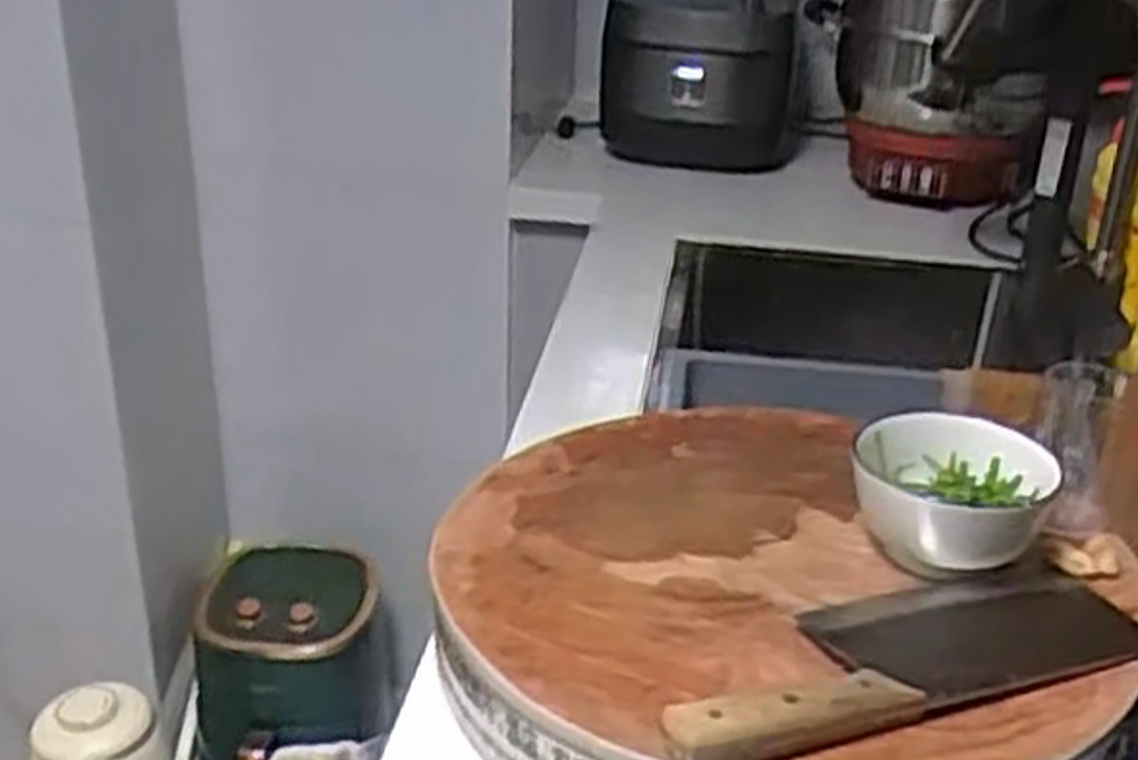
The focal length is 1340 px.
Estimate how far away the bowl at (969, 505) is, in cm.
81.9
